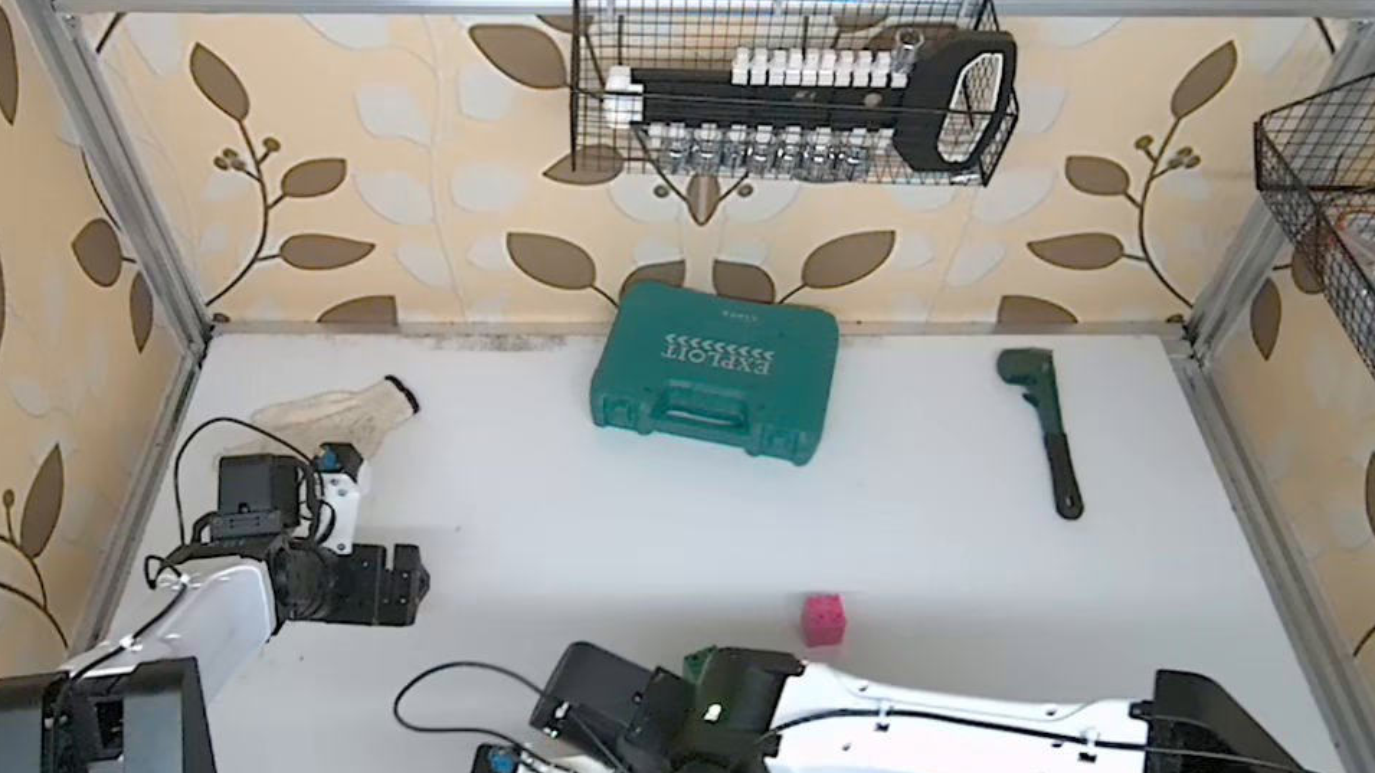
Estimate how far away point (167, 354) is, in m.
1.257
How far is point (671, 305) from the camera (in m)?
1.224
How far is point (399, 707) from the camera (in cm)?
62.8
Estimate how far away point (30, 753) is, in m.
0.999
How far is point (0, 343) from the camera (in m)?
0.914
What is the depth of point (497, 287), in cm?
122.1
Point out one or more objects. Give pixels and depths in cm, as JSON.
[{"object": "green plastic tool case", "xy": [726, 367], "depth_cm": 112.9}]
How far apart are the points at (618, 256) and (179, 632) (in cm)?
73.7
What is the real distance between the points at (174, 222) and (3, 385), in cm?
31.4
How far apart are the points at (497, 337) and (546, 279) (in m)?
0.088
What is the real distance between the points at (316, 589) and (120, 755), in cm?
29.8
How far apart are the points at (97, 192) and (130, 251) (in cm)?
8.4
